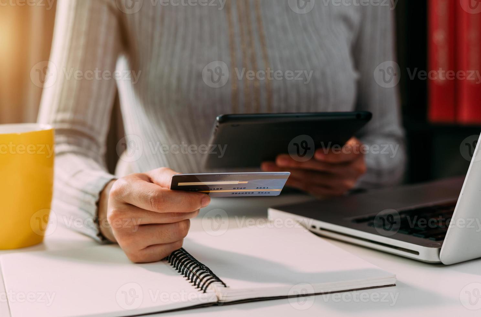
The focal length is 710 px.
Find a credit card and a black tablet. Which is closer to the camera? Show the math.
Credit card: pixel (231, 183), depth ≈ 52.7 cm
Black tablet: pixel (277, 136), depth ≈ 68.9 cm
Comparison: 52.7 < 68.9
Answer: credit card
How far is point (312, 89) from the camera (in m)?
0.902
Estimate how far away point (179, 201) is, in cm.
54.1
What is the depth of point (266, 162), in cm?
77.6
